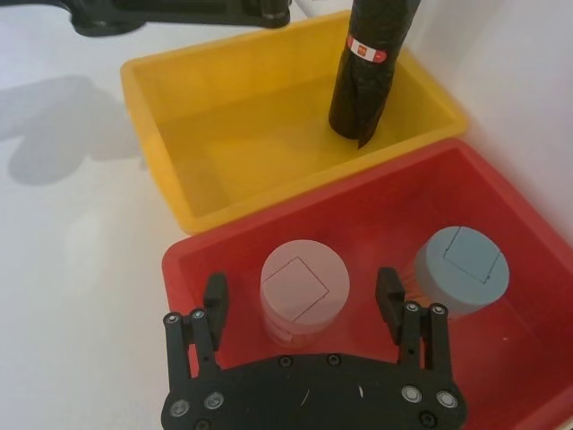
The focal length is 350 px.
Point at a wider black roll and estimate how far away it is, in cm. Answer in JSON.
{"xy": [380, 22], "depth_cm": 24.4}
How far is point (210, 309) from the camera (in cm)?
15.5
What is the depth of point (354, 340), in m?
0.254
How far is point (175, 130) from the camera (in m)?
0.343
